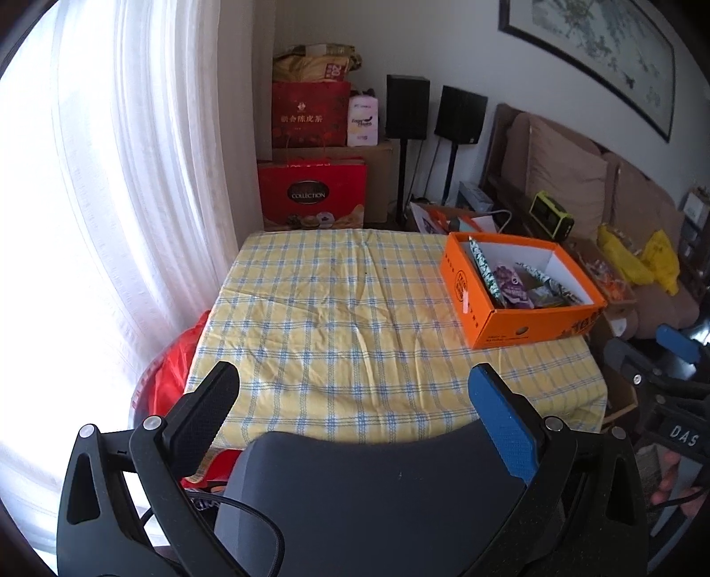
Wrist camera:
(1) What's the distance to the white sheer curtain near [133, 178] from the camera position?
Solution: 29.5 cm
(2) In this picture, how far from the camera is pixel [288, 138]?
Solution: 70.4 cm
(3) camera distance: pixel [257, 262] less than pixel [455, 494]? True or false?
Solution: false
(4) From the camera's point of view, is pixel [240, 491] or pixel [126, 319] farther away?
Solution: pixel [126, 319]
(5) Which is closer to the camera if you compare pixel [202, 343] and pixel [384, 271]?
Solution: pixel [202, 343]
